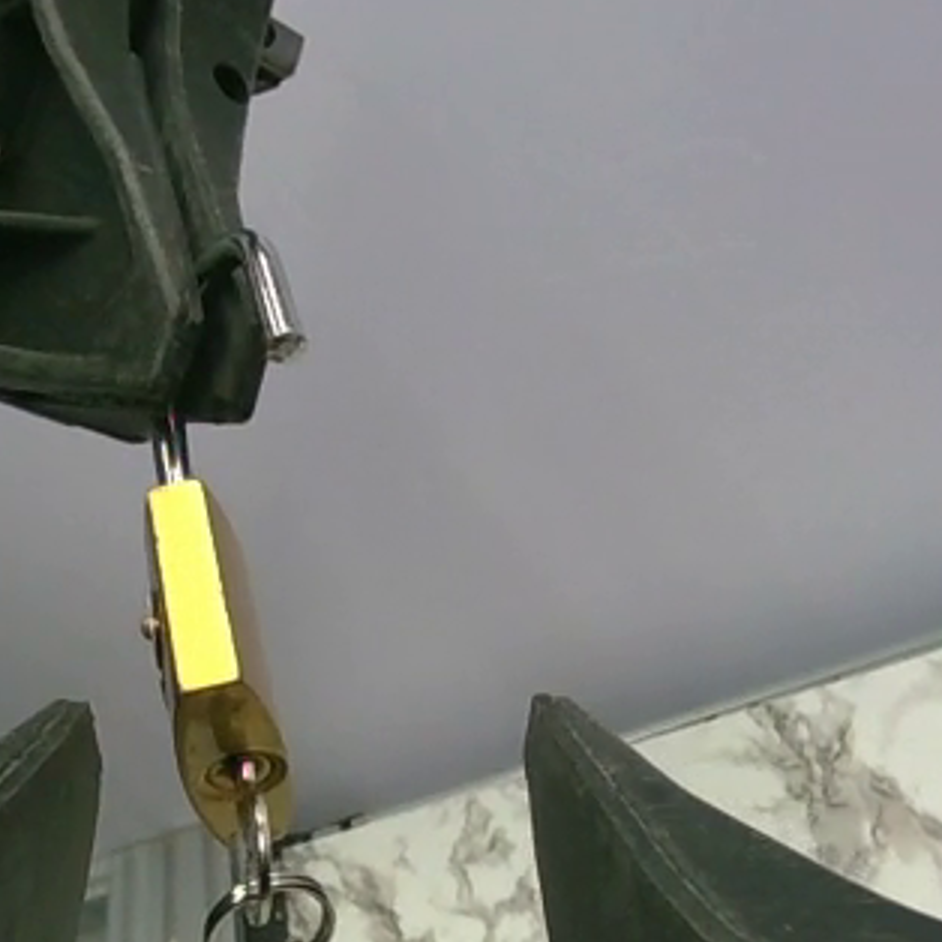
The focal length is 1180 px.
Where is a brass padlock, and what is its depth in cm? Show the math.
Position in the image: (226, 736)
Opposite edges: (170, 484), (243, 809)
Apparent size = √((243 - 170)² + (809 - 484)²) = 333 px
Physical size ≈ 3.9 cm
Distance from the camera = focal length · physical size / apparent size = 1180 · 3.9 / 333 = 13.8 cm
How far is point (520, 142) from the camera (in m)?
0.652
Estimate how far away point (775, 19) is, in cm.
64.1
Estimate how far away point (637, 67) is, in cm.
64.2
